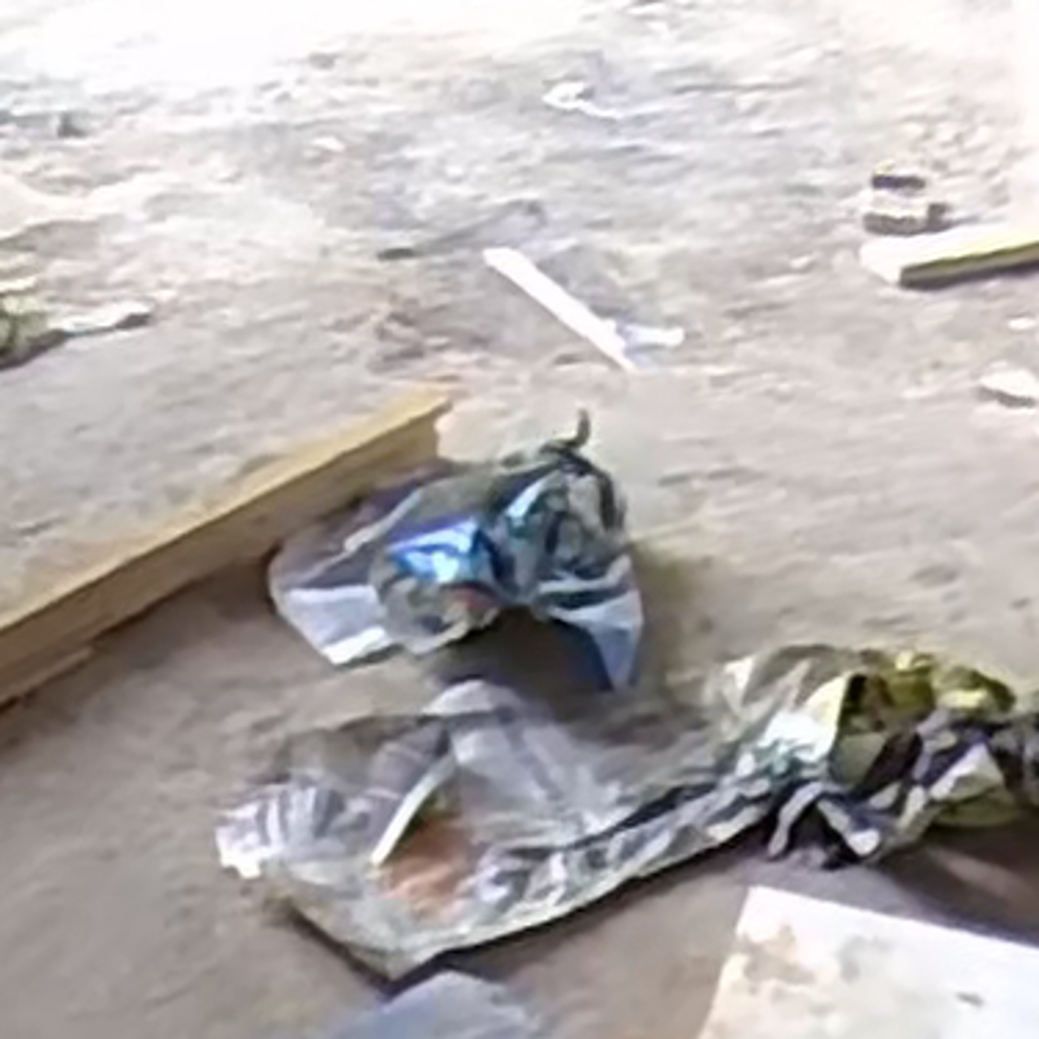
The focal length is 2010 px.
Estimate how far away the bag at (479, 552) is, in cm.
118.4
